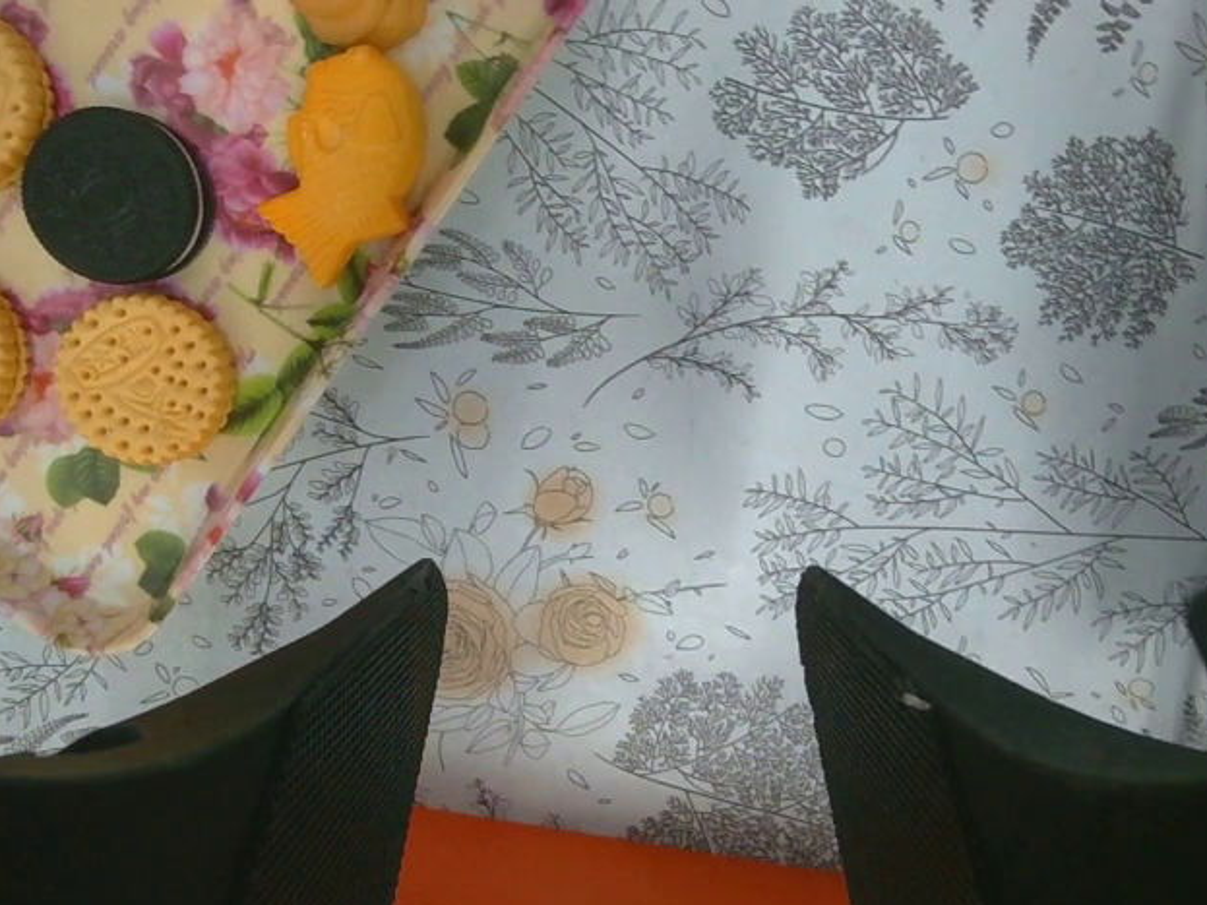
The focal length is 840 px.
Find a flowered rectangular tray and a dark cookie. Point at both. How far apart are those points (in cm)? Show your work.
Flowered rectangular tray: at (68, 533), depth ≈ 24.9 cm
Dark cookie: at (115, 185), depth ≈ 22.0 cm
Gap across the image ≈ 10.0 cm
Depth gap = 24.9 - 22.0 = 2.9 cm
Distance = √(gap across the image² + depth gap²) = √(10.0² + 2.9²) = 10.4 cm
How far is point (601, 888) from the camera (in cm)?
23.9
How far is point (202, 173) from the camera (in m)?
0.23
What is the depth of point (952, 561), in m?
0.26
